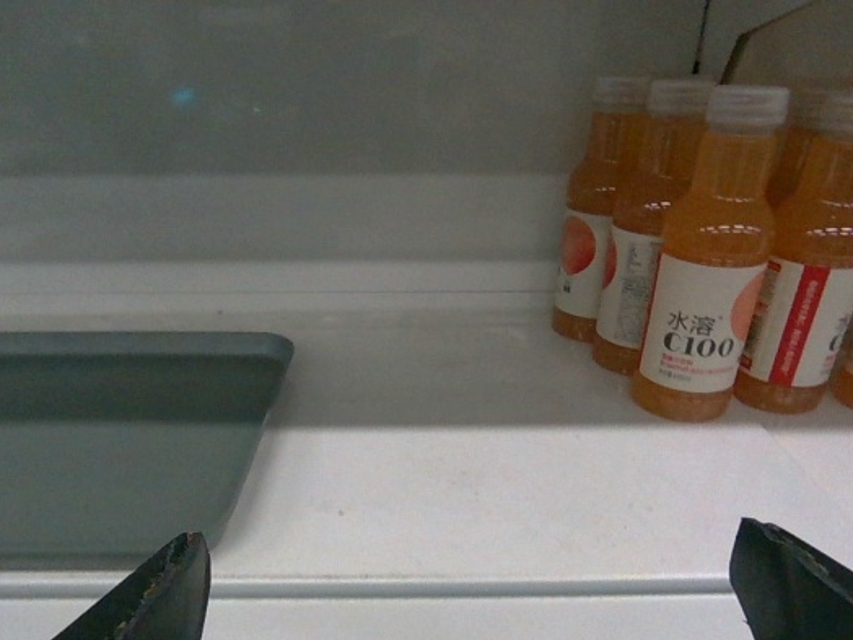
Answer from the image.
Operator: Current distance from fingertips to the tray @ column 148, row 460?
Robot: Something like 32.1cm.
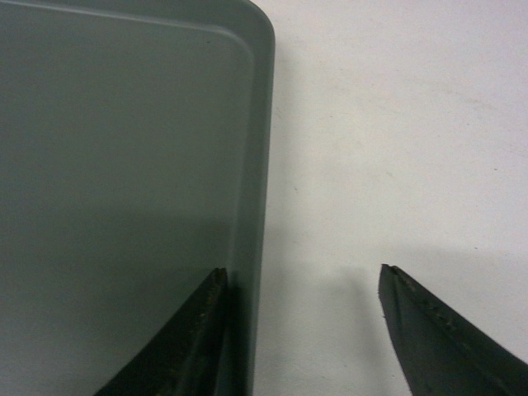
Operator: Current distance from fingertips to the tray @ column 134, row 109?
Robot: Something like 9.3cm.
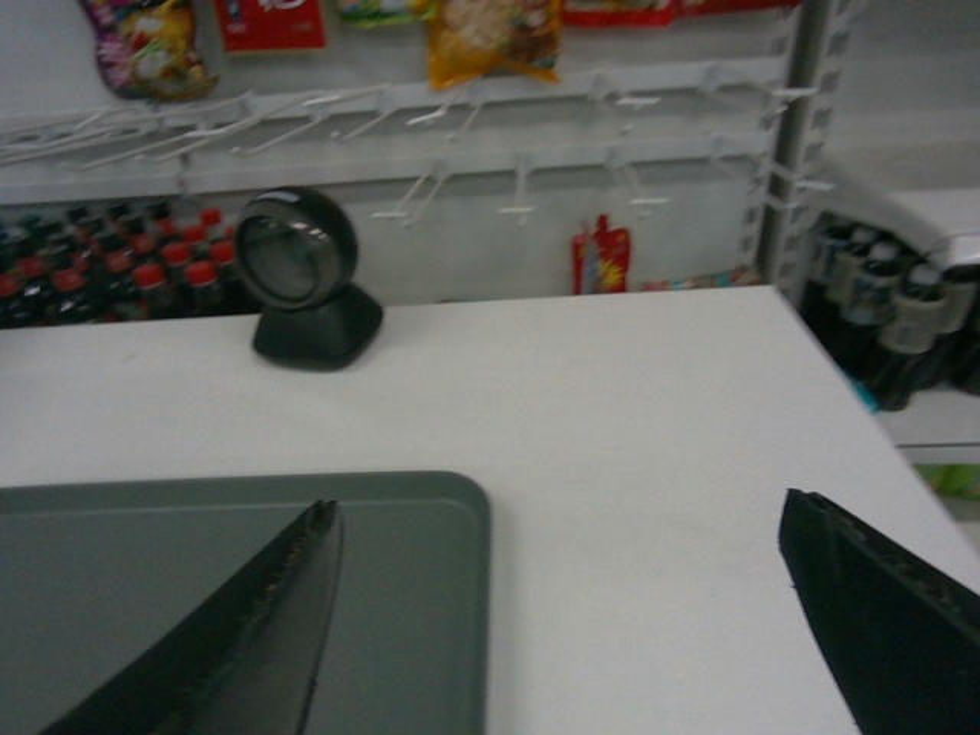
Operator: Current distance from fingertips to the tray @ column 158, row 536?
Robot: Something like 33.6cm.
